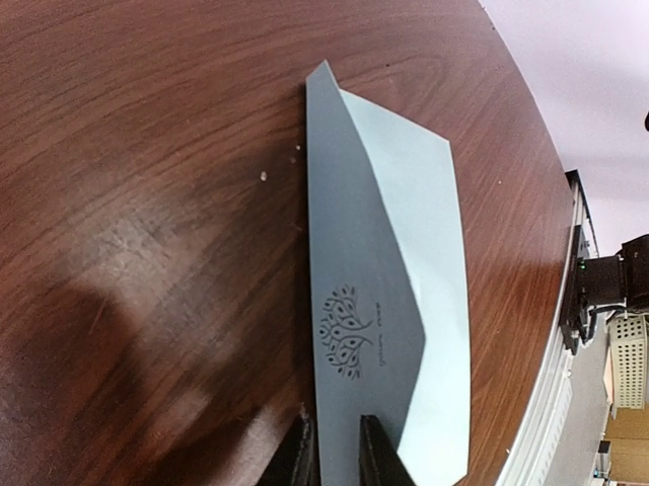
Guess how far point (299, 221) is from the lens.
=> 0.132 metres
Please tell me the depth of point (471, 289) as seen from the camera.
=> 0.202 metres
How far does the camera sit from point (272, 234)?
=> 0.124 metres
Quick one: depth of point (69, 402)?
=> 0.073 metres
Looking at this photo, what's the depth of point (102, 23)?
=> 0.088 metres
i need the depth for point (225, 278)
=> 0.111 metres
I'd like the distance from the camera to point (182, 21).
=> 0.109 metres
